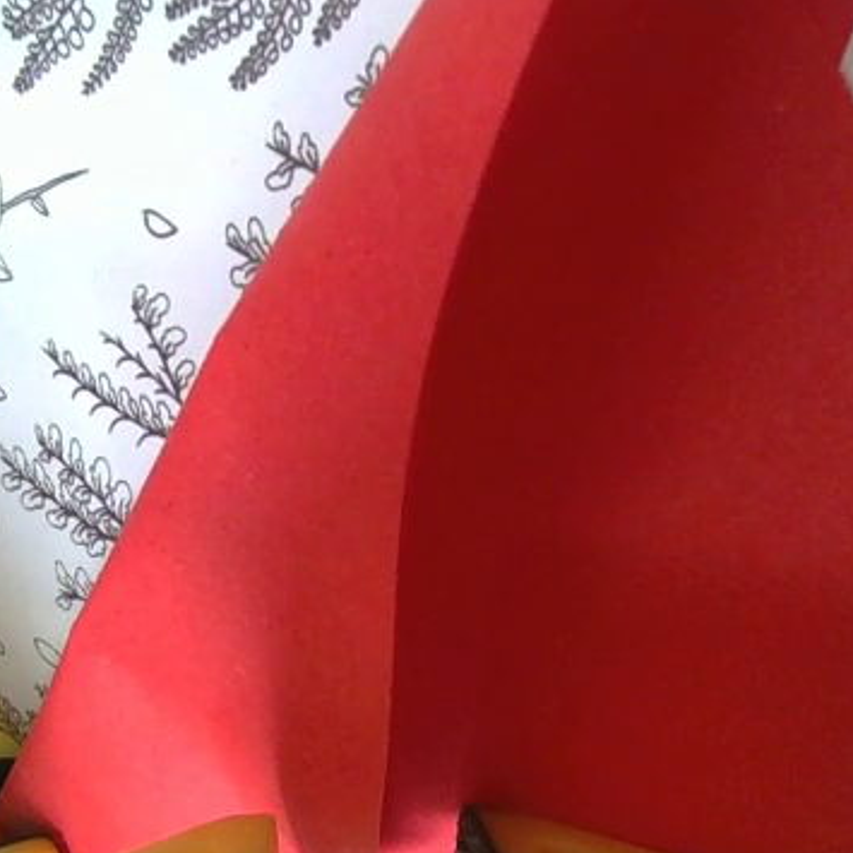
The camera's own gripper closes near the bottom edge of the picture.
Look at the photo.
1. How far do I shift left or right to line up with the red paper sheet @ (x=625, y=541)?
Right by 1.8 cm.
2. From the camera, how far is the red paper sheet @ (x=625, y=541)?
7.1 cm.
